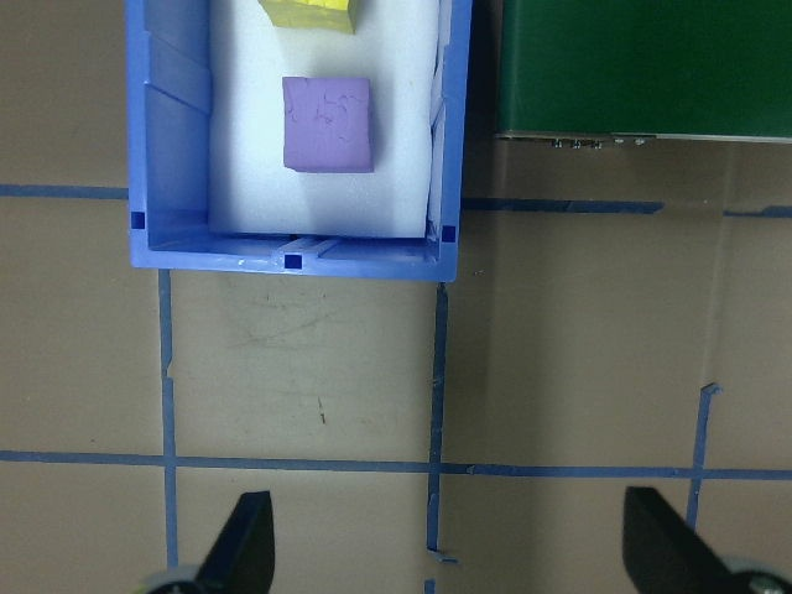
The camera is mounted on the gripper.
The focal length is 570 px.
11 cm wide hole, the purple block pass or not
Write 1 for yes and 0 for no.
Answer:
1
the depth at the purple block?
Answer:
I'd say 38.4 cm.
